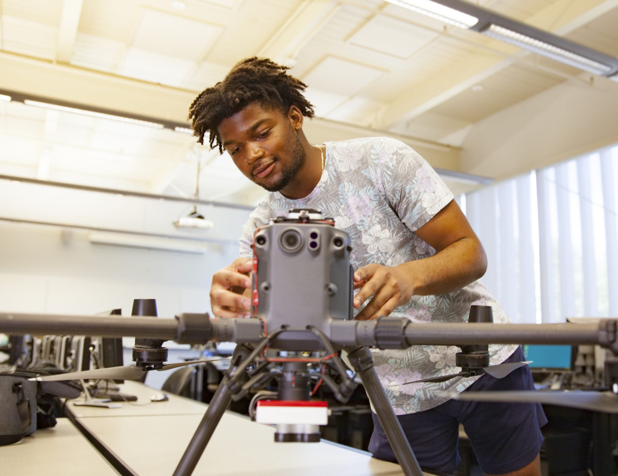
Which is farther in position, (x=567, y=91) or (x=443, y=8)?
(x=567, y=91)

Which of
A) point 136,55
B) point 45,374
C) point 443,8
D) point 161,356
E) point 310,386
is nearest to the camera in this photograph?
point 310,386

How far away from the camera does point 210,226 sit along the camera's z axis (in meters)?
6.53

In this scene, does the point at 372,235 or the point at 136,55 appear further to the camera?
the point at 136,55

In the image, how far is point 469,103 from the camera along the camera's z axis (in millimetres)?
6895

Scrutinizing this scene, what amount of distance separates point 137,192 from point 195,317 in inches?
240

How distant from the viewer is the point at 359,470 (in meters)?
1.04

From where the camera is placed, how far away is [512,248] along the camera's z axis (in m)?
6.54

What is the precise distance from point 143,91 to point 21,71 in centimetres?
112

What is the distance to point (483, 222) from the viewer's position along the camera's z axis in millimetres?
7051

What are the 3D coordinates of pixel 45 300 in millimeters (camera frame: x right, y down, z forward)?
(-4166, 986, 8938)

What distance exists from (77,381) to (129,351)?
774 centimetres

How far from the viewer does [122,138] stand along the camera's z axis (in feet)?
24.6

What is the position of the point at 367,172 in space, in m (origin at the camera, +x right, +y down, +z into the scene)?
(0.12, -0.13, 1.15)

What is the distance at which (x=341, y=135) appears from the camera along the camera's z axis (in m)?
6.67

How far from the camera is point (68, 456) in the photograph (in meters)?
1.21

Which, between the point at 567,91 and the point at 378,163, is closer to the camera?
the point at 378,163

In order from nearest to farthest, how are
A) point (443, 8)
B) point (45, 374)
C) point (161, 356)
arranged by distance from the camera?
point (161, 356), point (45, 374), point (443, 8)

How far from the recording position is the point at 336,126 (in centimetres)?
666

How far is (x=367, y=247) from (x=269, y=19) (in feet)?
14.7

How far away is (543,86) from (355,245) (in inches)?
240

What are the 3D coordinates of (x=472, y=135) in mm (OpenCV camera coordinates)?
(2189, -1372, 7570)

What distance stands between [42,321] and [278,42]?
5.08 meters
